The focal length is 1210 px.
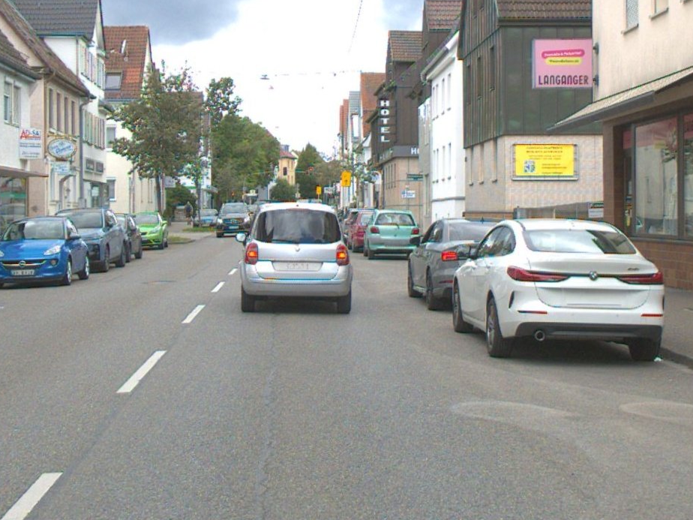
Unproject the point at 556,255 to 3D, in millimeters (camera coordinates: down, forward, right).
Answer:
(-48, 12315, 2121)

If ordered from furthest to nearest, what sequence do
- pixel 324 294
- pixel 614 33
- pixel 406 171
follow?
pixel 406 171
pixel 614 33
pixel 324 294

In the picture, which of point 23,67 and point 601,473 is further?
point 23,67

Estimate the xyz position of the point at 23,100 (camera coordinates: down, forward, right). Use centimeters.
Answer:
(-518, 4087, -1101)

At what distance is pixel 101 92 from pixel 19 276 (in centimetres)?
3494

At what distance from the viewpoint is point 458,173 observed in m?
48.4

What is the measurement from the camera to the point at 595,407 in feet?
32.0

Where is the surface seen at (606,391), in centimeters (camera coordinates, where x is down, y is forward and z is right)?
(108, 1067, 226)

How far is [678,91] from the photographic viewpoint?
2052cm

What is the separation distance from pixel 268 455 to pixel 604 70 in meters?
19.3

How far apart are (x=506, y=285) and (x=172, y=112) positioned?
44.3 meters

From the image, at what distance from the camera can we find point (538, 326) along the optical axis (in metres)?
12.3

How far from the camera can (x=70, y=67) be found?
53.2 meters

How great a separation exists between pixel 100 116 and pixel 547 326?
1933 inches

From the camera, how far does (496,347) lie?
12.9 meters

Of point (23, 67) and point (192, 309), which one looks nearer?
point (192, 309)

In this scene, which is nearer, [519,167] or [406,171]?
[519,167]

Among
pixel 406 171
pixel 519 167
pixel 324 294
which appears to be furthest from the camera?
pixel 406 171

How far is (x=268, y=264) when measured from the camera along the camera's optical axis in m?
17.2

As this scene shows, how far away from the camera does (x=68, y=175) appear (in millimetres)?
47706

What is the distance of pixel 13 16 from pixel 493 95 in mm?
22146

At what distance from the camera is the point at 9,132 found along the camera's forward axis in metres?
38.8

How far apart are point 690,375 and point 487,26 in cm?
2938
